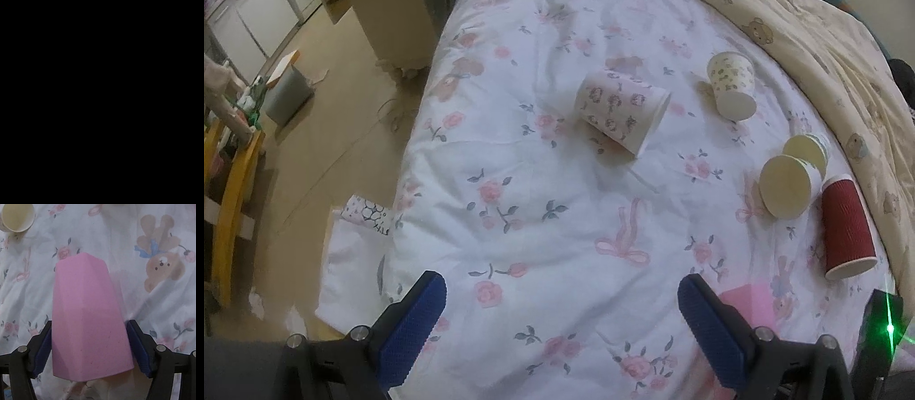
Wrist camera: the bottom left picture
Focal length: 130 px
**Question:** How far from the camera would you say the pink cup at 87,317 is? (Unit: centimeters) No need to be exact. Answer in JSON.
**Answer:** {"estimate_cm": 9}

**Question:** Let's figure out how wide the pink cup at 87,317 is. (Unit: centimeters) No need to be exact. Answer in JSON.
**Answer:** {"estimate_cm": 5}

